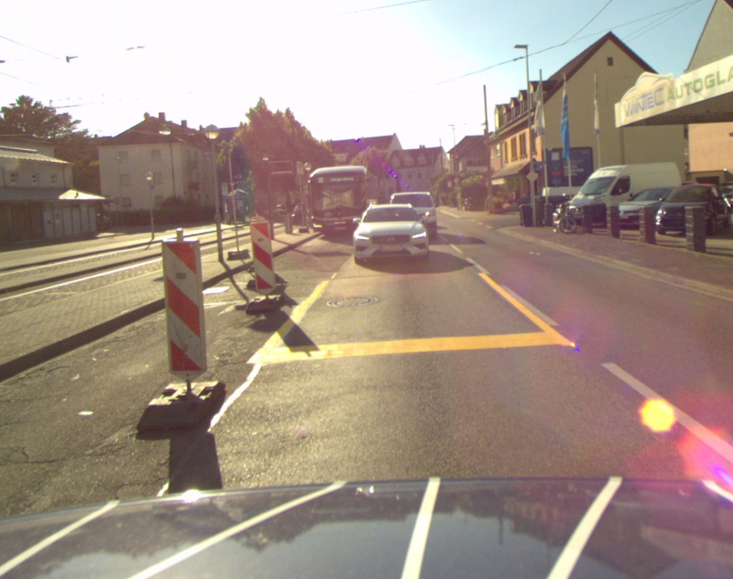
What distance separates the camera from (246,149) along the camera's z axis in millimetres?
64862

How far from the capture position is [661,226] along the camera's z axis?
48.9 ft

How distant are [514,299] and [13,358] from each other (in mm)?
6540

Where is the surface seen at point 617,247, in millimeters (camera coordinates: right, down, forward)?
(7158, -1177, 14255)

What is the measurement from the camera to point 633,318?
268 inches

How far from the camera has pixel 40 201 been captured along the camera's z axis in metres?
36.4

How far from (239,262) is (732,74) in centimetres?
1312

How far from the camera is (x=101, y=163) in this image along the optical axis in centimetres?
8147

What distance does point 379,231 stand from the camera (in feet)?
42.7

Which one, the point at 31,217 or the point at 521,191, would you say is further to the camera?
the point at 521,191

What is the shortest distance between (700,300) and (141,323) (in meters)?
8.50

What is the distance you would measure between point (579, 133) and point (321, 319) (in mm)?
35208

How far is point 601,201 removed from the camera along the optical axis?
19637mm

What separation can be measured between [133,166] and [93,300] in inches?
2589

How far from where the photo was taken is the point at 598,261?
12057 millimetres

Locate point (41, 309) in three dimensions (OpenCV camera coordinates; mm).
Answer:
(-5919, 270, 11105)

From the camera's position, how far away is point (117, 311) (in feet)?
30.3

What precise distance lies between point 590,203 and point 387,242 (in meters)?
11.3

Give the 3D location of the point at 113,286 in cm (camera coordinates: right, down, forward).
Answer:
(-575, -18, 1355)

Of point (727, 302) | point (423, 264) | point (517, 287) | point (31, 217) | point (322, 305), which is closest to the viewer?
point (727, 302)

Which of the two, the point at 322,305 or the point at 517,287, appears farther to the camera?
the point at 517,287

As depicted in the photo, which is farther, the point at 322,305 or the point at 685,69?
the point at 685,69

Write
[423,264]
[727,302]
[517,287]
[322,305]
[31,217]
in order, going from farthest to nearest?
1. [31,217]
2. [423,264]
3. [517,287]
4. [322,305]
5. [727,302]
